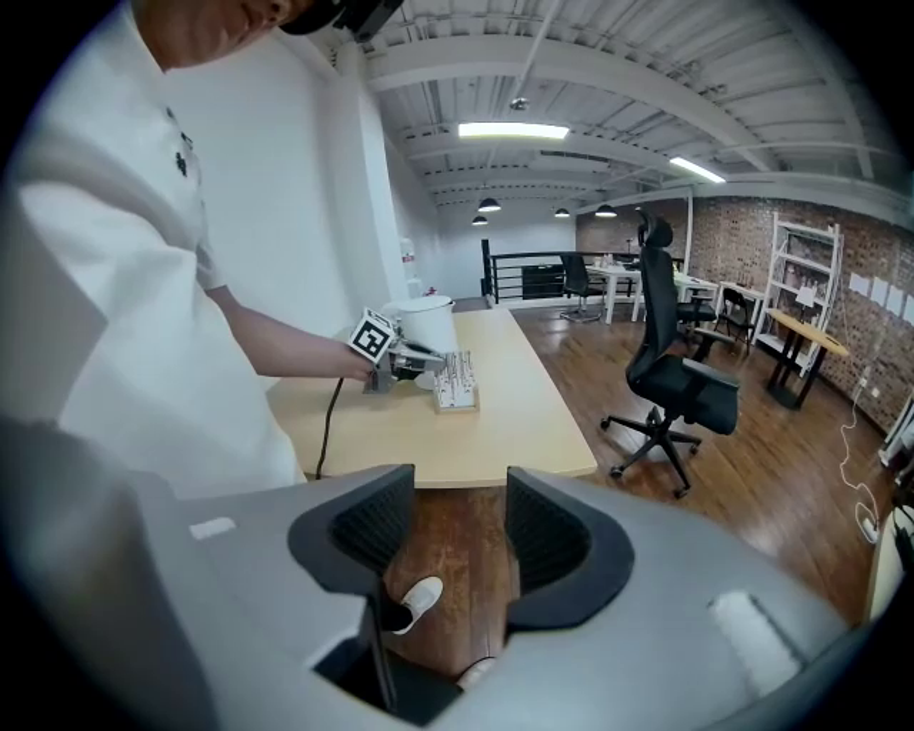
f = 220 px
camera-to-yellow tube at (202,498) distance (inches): not found
